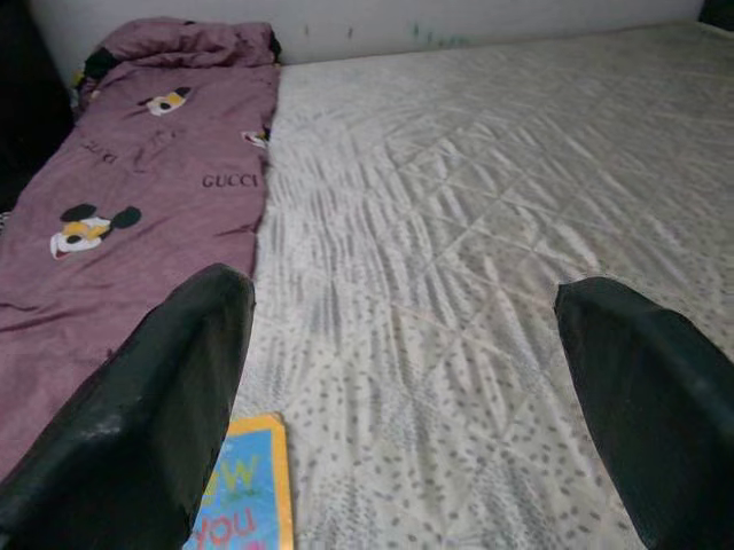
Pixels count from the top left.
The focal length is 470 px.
Say which is nearer to the lens: the point at (32, 305) or the point at (462, 368).
Closer: the point at (462, 368)
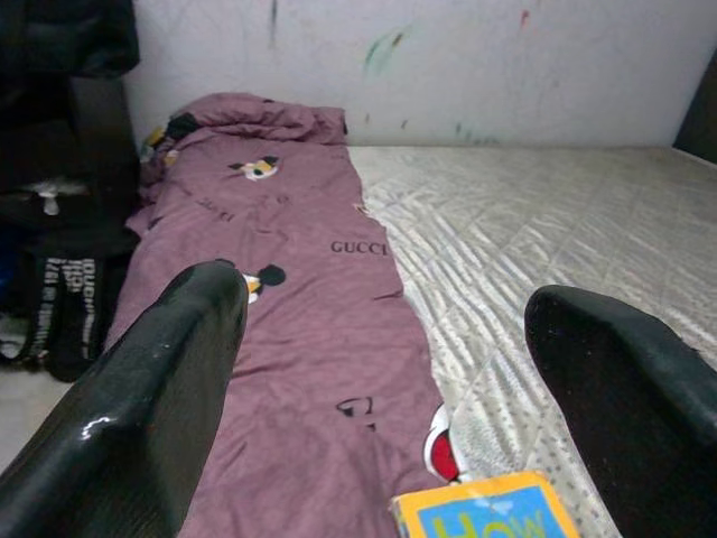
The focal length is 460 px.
Say which is nearer to the lens: the point at (343, 393) or the point at (286, 520).
Closer: the point at (286, 520)
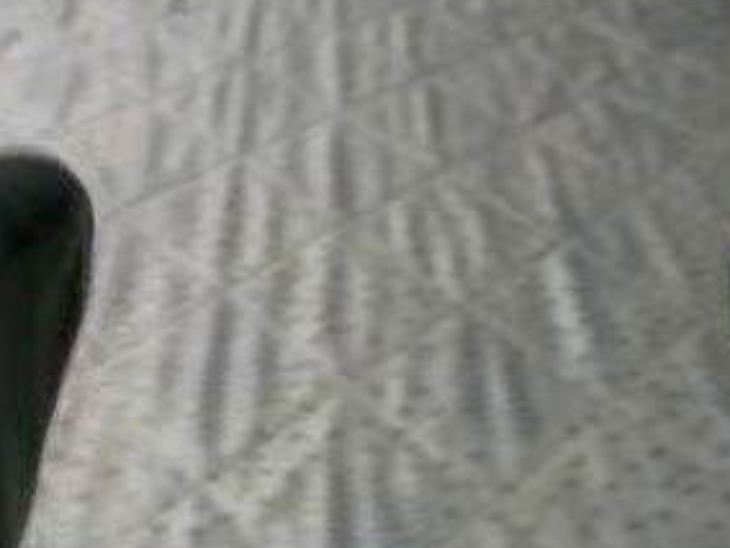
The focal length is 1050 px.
Say which is nearer to the lens: the point at (551, 423) or the point at (109, 14).
Closer: the point at (551, 423)
